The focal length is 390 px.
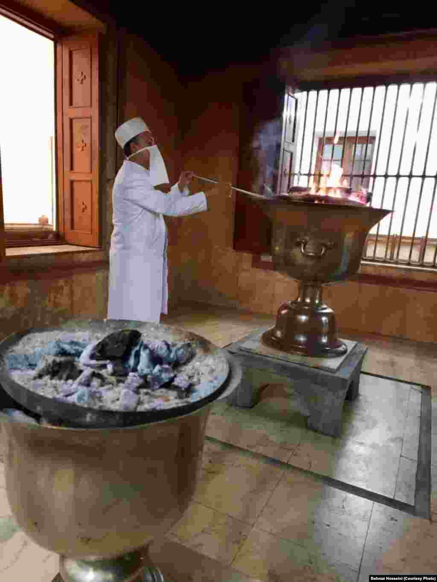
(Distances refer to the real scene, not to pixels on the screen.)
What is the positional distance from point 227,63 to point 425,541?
4.69m

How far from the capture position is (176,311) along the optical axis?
474 centimetres

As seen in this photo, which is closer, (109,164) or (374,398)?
(374,398)

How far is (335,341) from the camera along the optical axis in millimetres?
2449

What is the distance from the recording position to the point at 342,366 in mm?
2180

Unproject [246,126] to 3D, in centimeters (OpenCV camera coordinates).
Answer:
(31, -184, 434)

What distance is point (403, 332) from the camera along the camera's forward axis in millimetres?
4102

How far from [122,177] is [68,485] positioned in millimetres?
2168

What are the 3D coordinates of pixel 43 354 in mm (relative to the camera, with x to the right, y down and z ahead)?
(-470, 171, 1042)

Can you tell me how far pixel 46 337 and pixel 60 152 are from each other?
3.27 meters

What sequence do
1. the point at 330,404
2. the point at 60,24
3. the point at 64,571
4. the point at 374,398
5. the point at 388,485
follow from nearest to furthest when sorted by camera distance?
the point at 64,571
the point at 388,485
the point at 330,404
the point at 374,398
the point at 60,24

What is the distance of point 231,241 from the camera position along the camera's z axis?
480 centimetres

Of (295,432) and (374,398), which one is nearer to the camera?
(295,432)

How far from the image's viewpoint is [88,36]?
3.47 meters

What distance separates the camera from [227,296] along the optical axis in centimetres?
494

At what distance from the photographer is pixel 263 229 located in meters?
4.40

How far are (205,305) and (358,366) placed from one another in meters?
2.76

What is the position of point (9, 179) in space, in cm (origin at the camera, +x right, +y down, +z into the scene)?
(-234, -125, 434)

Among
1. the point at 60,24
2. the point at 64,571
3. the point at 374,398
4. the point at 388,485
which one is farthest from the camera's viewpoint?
the point at 60,24

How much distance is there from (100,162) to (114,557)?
11.1 feet

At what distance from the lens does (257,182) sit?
172 inches

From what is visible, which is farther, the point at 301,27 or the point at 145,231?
the point at 301,27

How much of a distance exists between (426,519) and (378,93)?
5253mm
